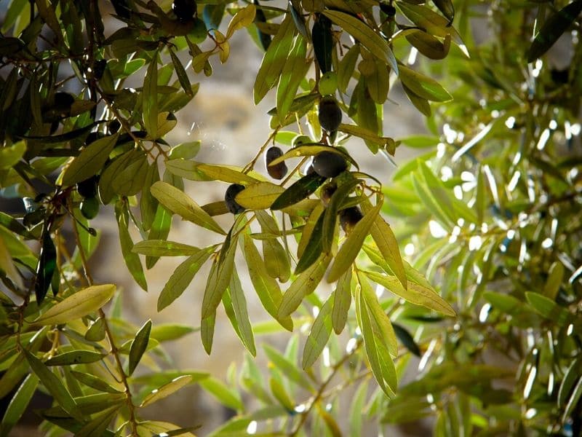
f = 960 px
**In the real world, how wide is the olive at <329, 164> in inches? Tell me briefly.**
About 0.5 inches across.

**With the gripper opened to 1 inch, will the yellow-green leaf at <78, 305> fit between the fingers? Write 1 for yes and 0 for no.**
1

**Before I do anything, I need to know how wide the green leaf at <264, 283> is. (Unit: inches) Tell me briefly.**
About 0.5 inches, judging by the image.

